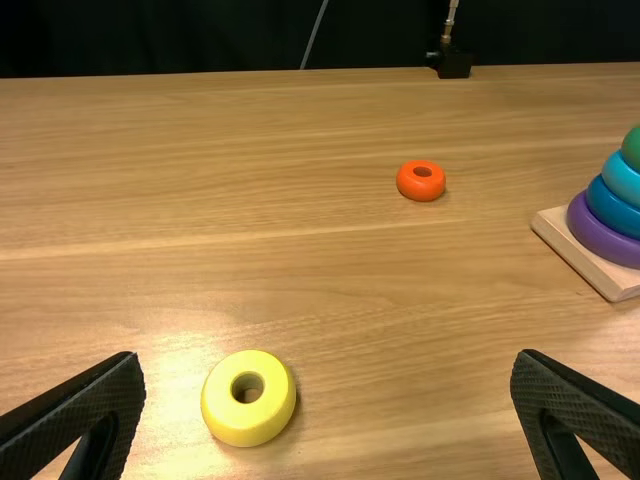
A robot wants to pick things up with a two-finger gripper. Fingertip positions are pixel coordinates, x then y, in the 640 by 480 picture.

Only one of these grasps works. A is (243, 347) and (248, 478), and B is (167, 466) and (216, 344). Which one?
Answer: A

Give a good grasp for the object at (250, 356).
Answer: [[183, 426], [313, 383]]

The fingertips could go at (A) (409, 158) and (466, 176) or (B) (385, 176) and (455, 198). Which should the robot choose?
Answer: B

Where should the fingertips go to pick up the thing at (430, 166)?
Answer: [[384, 179], [455, 193]]

